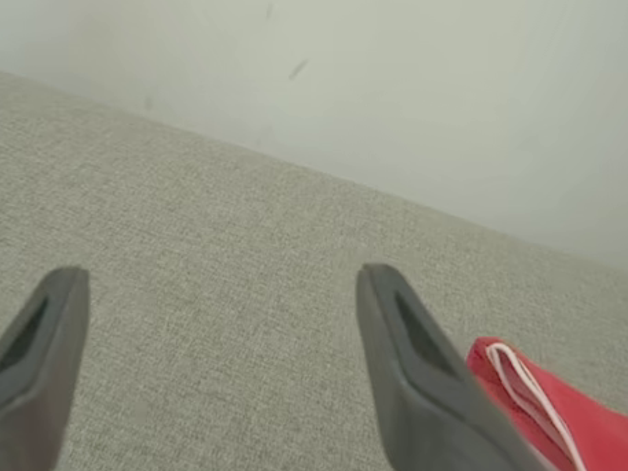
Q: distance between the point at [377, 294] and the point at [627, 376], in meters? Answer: approx. 0.235 m
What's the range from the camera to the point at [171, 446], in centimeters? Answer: approx. 19.7 cm
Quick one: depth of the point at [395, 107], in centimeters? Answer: approx. 52.0 cm
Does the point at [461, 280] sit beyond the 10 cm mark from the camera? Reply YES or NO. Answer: YES
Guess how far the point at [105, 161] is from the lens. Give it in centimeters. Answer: approx. 31.7 cm
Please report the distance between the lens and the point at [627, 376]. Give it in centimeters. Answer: approx. 29.5 cm
